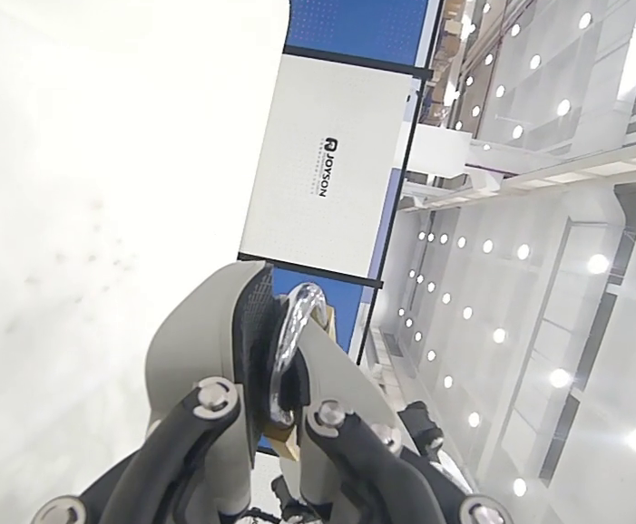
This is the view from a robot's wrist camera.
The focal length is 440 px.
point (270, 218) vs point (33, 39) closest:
Point (33, 39)
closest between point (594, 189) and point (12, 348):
Point (12, 348)
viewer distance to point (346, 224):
3.25 m
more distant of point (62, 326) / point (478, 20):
Point (478, 20)
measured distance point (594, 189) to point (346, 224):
7.16 m
